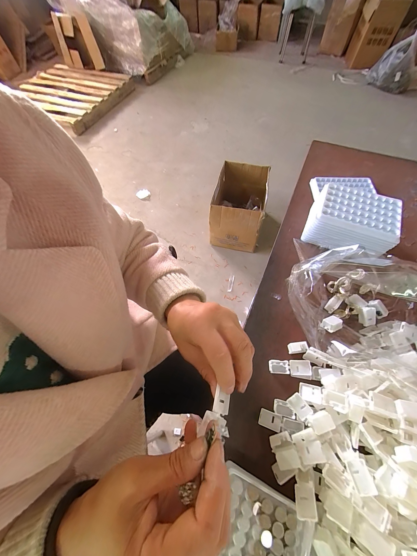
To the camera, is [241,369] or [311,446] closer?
[241,369]

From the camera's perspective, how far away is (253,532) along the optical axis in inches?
8.24

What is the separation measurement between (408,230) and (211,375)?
49.2 centimetres

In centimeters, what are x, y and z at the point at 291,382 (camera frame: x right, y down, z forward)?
(11.9, 15.0, 29.7)

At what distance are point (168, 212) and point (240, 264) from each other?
24.49 inches

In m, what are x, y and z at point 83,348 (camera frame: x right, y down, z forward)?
(-0.122, 0.069, 0.203)

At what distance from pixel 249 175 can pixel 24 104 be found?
1.193 metres

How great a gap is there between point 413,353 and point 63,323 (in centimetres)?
40.6

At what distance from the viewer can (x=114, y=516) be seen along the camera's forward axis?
137 millimetres

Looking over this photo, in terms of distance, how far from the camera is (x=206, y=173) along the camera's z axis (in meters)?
1.606

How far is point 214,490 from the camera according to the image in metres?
0.134

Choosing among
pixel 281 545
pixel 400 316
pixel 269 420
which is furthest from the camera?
pixel 400 316

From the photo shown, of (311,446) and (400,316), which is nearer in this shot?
(311,446)

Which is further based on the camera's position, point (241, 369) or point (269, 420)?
point (269, 420)

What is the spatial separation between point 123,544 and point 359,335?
34.6 centimetres

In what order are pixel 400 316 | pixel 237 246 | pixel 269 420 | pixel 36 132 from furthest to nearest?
pixel 237 246, pixel 400 316, pixel 269 420, pixel 36 132

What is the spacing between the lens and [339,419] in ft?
0.832

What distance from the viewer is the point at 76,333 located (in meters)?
0.195

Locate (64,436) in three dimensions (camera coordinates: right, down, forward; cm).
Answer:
(-11.2, 12.3, 16.1)

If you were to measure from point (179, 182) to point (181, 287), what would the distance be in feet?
4.714

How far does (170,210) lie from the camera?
4.672 feet

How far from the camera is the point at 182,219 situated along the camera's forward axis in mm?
1376

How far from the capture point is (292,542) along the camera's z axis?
0.664 feet
